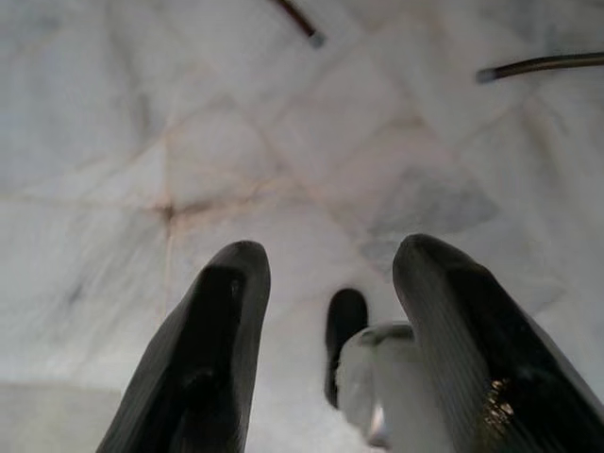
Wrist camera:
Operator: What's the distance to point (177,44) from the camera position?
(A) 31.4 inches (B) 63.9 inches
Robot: (A)
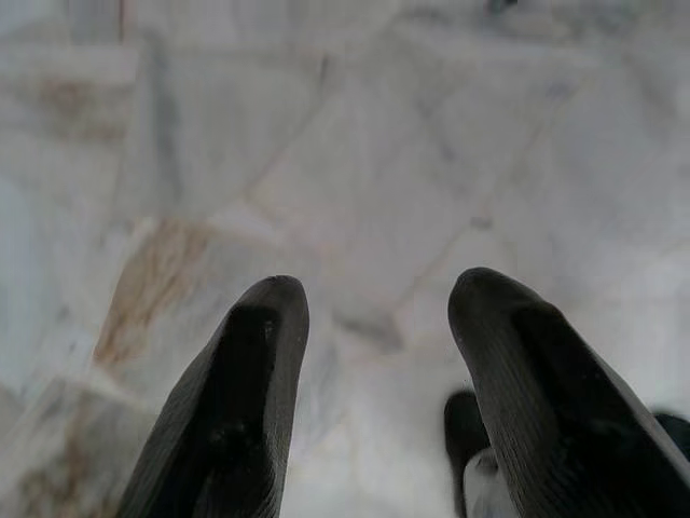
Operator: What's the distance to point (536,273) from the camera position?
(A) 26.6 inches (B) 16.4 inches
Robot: (A)
